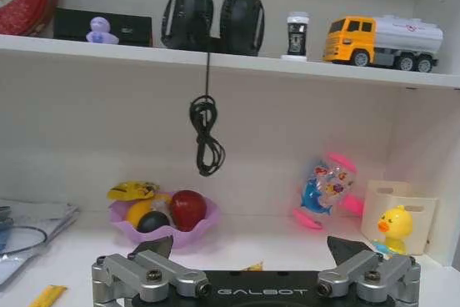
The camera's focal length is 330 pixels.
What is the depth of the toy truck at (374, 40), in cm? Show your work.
Real span ≈ 20.0 cm
Endpoints: (327, 36), (439, 47)
Span in the image = √((439 − 327)² + (47 − 36)²) = 113 px
Distance = focal length × real span / span in the image = 330 × 20.0 / 113 = 58.4 cm
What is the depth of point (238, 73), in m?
0.701
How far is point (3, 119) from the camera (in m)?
0.673
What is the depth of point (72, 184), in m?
0.725
